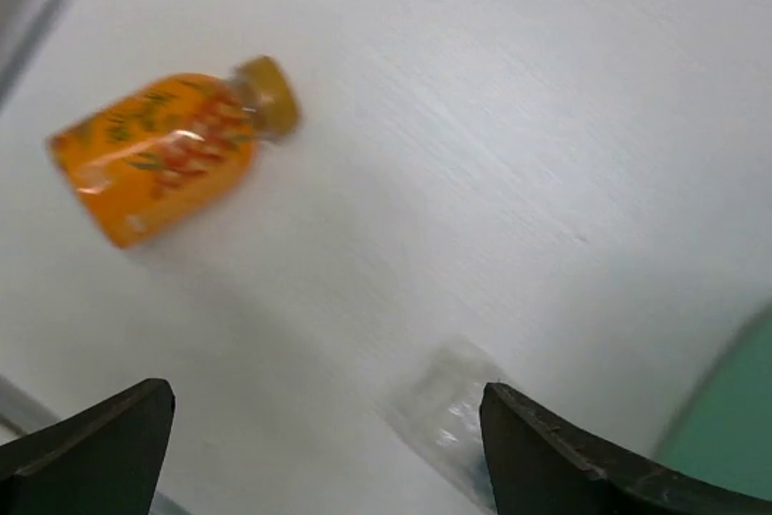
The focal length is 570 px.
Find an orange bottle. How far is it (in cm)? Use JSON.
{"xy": [174, 144], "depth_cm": 21.5}
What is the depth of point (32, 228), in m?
0.33
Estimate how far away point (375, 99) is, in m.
0.31
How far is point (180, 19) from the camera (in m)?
0.30
